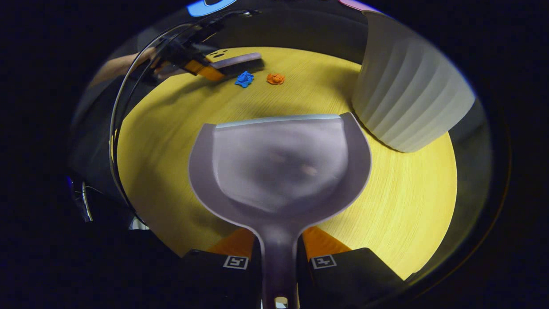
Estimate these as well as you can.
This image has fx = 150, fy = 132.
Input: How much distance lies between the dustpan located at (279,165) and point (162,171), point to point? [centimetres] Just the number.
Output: 22.5
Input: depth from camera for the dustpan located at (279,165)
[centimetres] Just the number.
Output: 16.7
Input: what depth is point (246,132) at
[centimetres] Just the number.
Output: 18.2
